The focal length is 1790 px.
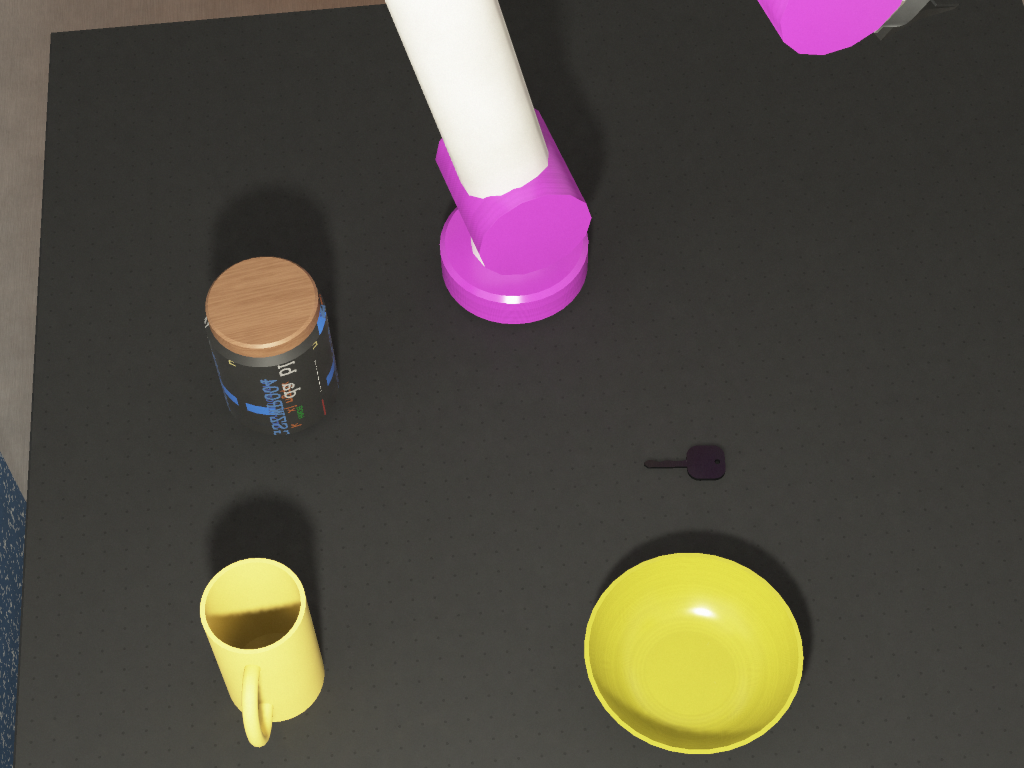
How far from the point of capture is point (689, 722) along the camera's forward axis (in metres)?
1.19

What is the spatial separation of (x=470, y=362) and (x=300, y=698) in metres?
0.30

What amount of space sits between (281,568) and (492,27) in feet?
1.21

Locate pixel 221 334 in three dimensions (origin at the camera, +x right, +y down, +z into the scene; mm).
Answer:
(-199, -34, 1227)

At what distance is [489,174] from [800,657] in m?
0.39

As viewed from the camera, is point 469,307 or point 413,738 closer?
point 413,738

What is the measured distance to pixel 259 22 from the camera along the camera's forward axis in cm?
154.3

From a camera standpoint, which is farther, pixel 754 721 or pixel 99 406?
pixel 99 406

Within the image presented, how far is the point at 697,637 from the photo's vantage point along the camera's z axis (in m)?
1.22

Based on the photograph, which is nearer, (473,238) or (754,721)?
(754,721)

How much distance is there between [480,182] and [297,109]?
29.4 cm

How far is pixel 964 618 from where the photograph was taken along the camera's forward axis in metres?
1.23

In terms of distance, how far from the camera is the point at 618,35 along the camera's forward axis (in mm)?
1527

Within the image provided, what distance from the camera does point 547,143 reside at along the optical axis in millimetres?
1299

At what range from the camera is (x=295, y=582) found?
1.13 meters

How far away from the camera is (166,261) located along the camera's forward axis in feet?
4.62

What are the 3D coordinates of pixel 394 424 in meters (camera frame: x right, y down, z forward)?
(-0.087, 0.030, 1.322)
